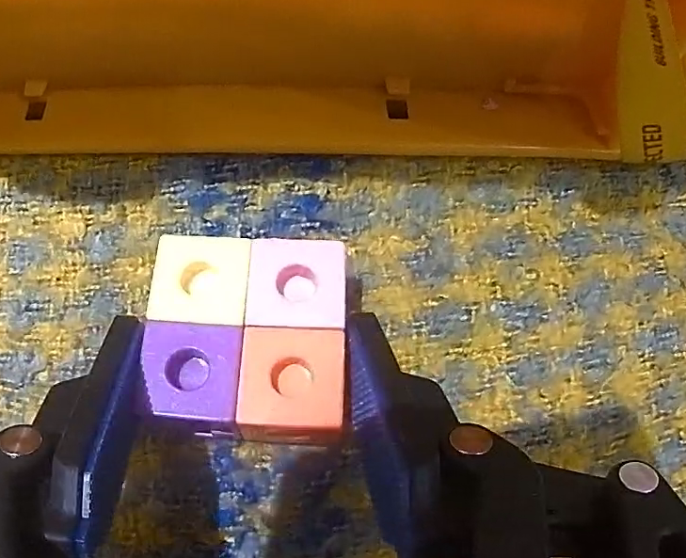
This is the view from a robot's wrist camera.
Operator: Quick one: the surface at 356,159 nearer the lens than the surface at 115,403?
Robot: no
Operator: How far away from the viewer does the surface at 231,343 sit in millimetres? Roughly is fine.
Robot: 101 mm
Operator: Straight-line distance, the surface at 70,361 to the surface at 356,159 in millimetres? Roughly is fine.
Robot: 85 mm
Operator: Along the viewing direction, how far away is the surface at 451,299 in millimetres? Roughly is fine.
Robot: 138 mm
